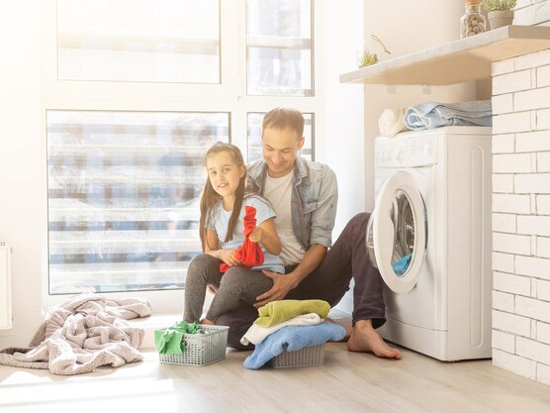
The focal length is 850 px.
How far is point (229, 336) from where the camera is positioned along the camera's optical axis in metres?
3.09

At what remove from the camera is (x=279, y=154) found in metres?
3.31

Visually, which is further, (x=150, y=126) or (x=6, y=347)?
(x=150, y=126)

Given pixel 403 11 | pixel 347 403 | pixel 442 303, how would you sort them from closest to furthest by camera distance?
1. pixel 347 403
2. pixel 442 303
3. pixel 403 11

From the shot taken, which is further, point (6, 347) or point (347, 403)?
point (6, 347)

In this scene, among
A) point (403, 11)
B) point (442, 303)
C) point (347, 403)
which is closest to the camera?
point (347, 403)

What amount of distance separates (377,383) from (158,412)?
693 millimetres

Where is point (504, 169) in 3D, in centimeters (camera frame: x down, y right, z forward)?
(-12, 75, 279)

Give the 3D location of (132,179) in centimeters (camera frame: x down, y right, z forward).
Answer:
(-12, -63, 376)

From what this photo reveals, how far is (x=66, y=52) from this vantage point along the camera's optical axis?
11.9ft

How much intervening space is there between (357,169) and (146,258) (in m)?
1.01

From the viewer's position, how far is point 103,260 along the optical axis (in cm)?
372

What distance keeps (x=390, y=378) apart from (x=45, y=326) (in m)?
1.28

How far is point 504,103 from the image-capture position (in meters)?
2.78

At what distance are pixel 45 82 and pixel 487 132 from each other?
6.03ft

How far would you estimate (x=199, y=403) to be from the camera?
236 centimetres

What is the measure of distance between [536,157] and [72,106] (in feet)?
6.41

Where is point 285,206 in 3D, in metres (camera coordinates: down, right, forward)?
(0.00, 0.04, 3.36)

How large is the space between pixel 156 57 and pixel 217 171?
2.83 feet

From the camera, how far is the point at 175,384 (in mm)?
2588

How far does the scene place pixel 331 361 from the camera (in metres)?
2.91

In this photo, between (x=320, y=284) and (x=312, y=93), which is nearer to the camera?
(x=320, y=284)

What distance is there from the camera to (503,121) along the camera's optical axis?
2.79 m
